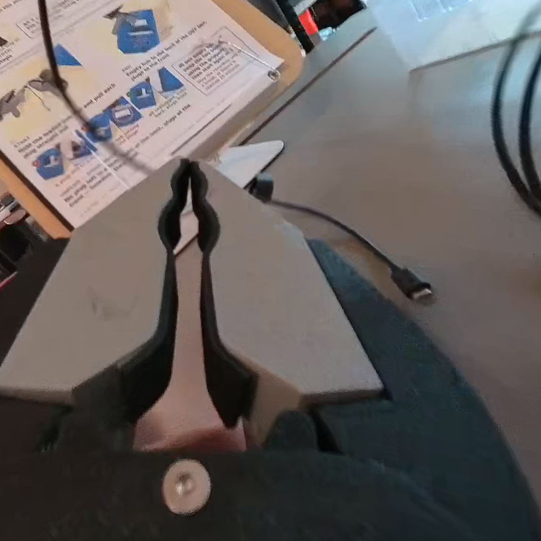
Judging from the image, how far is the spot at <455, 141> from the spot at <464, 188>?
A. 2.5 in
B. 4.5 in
A
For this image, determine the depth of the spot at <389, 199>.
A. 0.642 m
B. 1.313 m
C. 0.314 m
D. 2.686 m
C
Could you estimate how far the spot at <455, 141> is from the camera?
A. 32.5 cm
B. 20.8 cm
A
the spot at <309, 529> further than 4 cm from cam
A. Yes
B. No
A
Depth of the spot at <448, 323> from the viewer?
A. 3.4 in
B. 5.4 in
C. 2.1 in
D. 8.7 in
D
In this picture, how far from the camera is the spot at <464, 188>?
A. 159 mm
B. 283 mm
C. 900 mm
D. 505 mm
B
